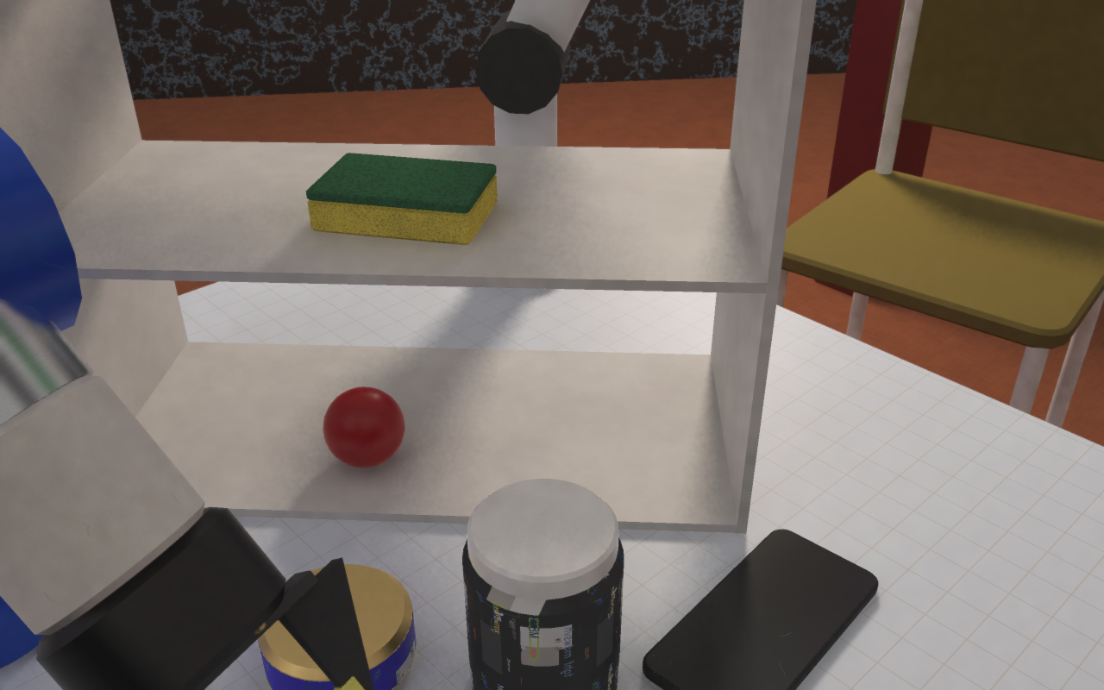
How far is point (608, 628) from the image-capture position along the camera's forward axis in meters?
0.500

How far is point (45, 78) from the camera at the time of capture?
626 millimetres

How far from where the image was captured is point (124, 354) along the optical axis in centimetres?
74.0

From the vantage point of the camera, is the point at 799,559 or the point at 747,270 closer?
the point at 747,270

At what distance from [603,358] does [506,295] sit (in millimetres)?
148

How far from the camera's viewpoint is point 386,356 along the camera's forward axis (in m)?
0.832

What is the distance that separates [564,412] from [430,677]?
0.257m

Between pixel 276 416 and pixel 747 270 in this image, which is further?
pixel 276 416

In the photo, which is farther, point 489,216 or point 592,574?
point 489,216

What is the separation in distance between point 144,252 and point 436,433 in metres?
0.247

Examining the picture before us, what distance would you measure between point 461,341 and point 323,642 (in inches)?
19.23

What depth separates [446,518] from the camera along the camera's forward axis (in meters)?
0.665

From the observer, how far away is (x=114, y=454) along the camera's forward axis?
339 millimetres

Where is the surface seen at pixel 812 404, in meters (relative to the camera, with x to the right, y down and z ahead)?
(0.204, 0.046, 0.783)

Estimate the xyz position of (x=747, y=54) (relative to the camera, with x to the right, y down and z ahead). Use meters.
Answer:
(0.129, -0.192, 0.660)

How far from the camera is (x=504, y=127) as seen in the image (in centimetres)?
91.0

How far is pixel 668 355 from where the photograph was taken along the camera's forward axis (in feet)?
2.727
